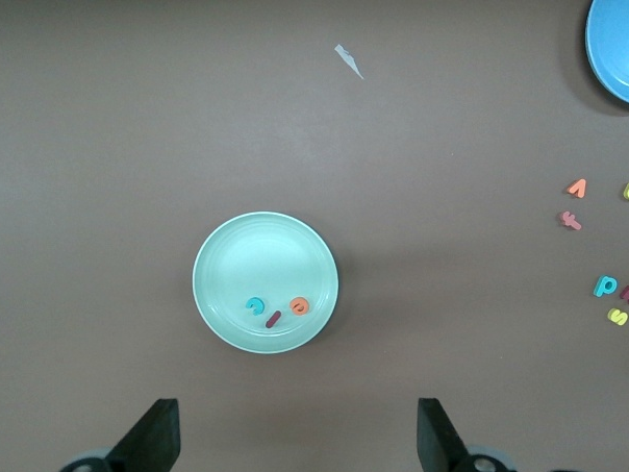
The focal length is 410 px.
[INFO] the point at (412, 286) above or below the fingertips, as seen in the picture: Above.
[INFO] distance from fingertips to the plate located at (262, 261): 410 millimetres.
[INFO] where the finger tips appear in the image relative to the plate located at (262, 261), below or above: Below.
